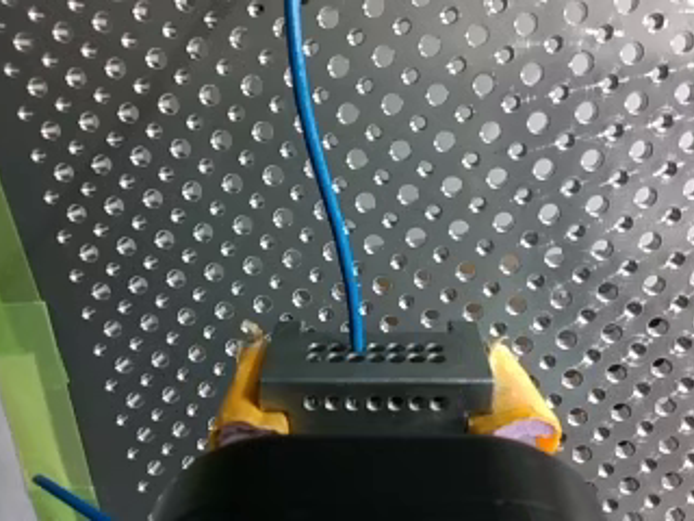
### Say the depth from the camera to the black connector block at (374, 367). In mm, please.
It's 116mm away.

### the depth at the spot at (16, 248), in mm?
I'd say 332mm.

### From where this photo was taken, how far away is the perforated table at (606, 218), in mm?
287mm.

